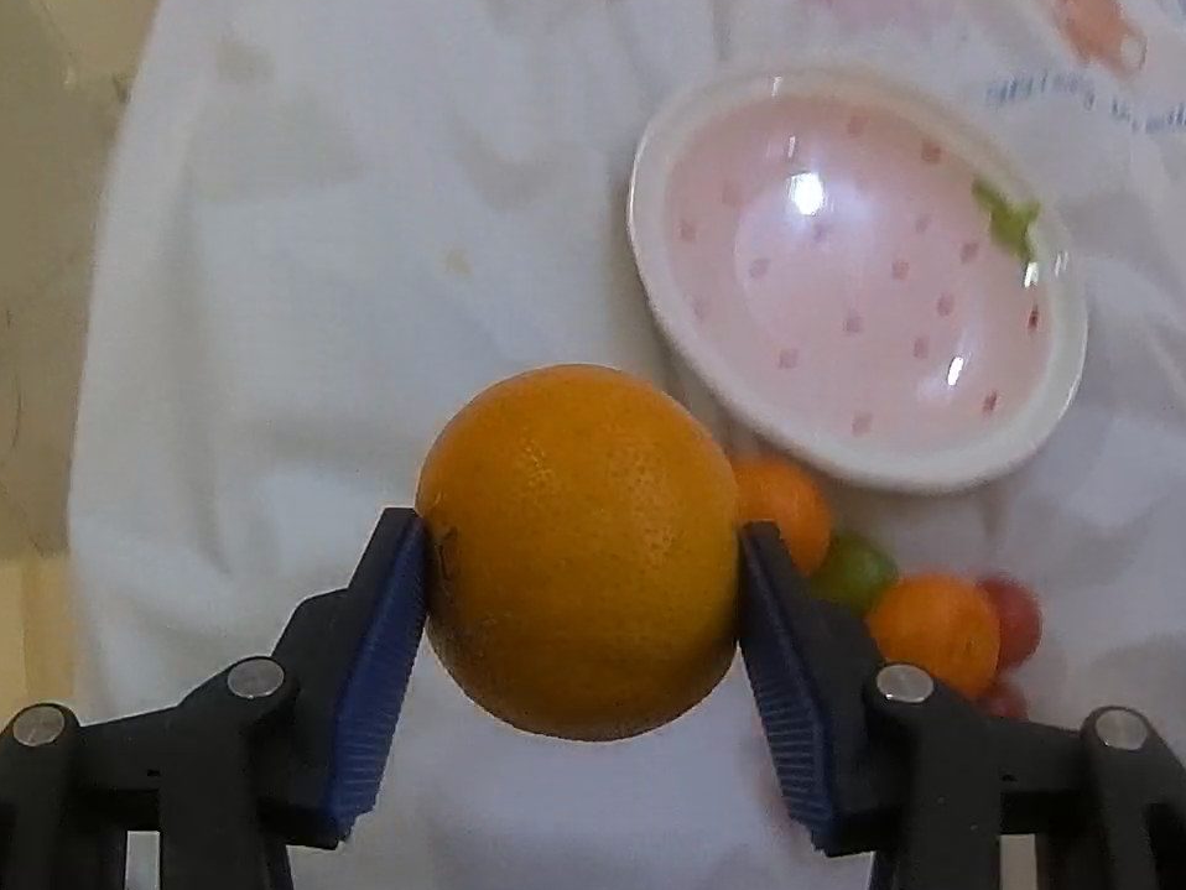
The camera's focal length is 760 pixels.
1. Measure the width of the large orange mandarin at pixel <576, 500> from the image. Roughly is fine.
4 centimetres
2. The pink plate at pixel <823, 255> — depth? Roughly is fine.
30 centimetres
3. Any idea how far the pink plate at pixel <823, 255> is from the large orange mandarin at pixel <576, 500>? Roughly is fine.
23 centimetres
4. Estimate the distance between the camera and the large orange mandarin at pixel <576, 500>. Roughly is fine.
10 centimetres
